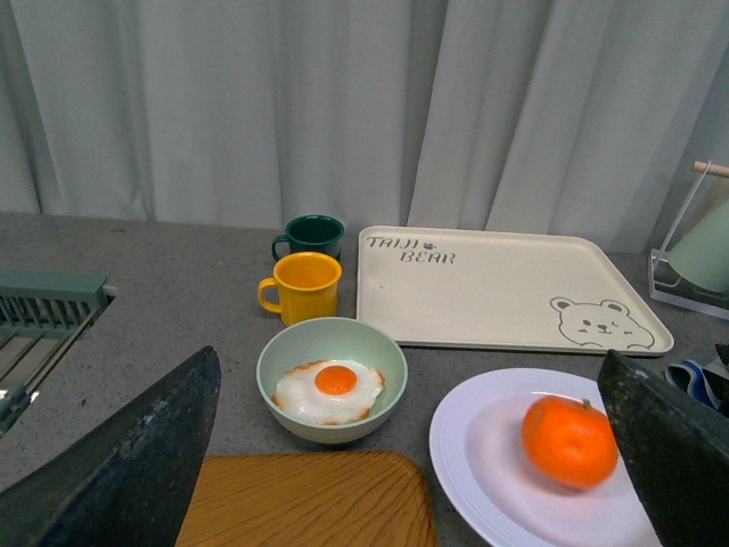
Query: move needed by the fingertips to reach the plate at pixel (513, 506), gripper frame
Report lengths in inches. Use a full sentence.
Result: The arm brings its fingertips to the plate at pixel (513, 506) by translating the gripper 4.3 inches to the right, 10.6 inches down and 5.6 inches forward.
Query: To line the hand up with the orange at pixel (567, 439), how far left or right, and how far up or down? Report lengths in inches. Use a full sentence.
Result: The planar move that aligns the end effector with the orange at pixel (567, 439) is 5.8 inches to the right and 8.5 inches down.
Query: how far ahead of the gripper tips is the orange at pixel (567, 439) along its axis
Report lengths in inches. Use a full sentence.
Result: To be level with the orange at pixel (567, 439), the gripper must still advance 6.4 inches.
